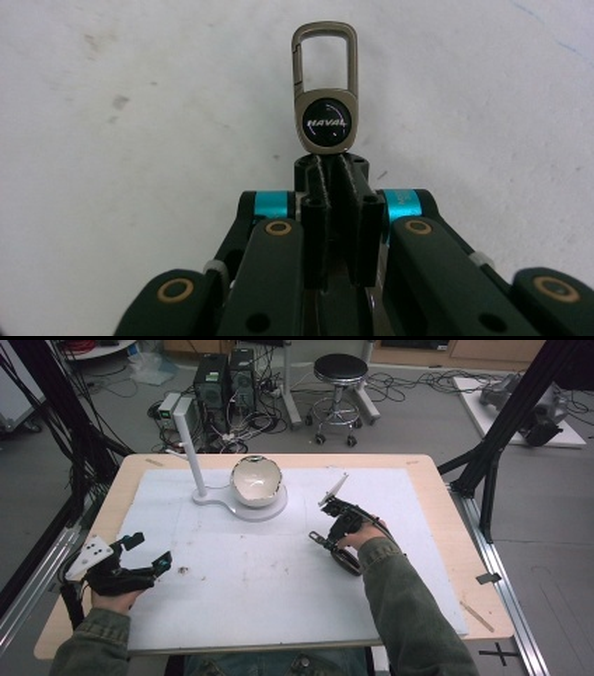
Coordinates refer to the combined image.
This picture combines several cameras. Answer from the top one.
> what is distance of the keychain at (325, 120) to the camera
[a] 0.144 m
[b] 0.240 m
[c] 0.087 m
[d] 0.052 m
c
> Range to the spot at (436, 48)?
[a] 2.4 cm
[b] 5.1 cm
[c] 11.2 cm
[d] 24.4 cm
c
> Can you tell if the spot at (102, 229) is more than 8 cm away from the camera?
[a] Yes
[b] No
a
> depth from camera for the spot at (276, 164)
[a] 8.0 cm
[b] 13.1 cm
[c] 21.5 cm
b
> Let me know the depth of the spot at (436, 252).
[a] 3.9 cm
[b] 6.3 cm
b
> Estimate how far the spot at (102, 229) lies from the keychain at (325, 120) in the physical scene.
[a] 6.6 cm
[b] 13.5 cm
b
